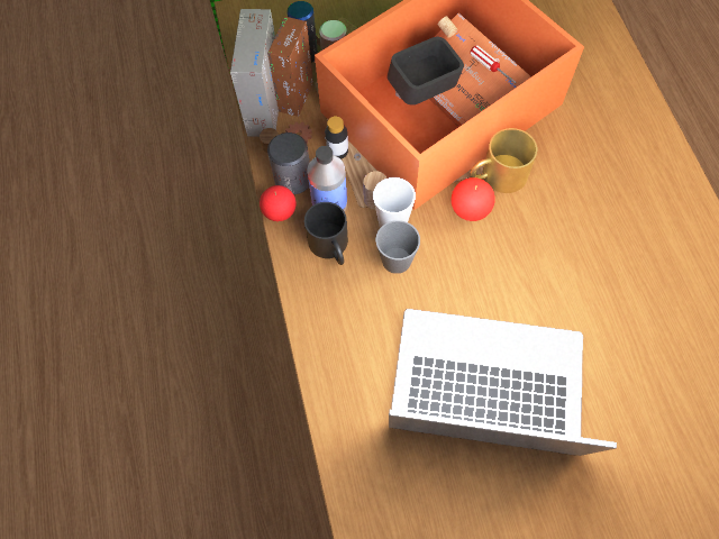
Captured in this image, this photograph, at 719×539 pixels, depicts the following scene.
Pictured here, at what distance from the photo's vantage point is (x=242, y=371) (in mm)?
2023

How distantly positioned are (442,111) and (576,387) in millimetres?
619

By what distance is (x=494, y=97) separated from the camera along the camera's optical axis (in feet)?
4.545

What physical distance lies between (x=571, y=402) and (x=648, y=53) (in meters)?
1.720

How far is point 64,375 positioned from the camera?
202.7cm

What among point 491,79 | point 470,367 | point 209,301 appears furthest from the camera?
point 209,301

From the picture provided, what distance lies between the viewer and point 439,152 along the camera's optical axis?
1.256m

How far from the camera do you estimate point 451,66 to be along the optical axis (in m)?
1.395

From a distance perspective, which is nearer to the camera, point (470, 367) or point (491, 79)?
point (470, 367)

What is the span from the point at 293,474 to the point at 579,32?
1292 mm

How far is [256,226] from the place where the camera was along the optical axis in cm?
221.7

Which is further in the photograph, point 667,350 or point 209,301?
point 209,301

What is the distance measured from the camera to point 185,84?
2452 millimetres

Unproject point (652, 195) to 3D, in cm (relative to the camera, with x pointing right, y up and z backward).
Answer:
(56.7, 14.2, -138.8)

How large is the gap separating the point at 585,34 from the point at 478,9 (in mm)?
251

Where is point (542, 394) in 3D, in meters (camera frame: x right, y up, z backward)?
(0.310, -0.213, -1.216)

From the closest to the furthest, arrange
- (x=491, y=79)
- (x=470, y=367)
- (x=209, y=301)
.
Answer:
(x=470, y=367), (x=491, y=79), (x=209, y=301)

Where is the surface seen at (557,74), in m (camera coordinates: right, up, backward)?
(0.372, 0.366, -1.345)

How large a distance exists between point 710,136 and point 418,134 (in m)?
1.353

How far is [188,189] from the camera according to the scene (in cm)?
227.7

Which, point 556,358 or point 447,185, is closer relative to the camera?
point 556,358

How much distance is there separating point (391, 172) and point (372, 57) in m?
0.256

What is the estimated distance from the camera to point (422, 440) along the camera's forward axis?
1199 mm
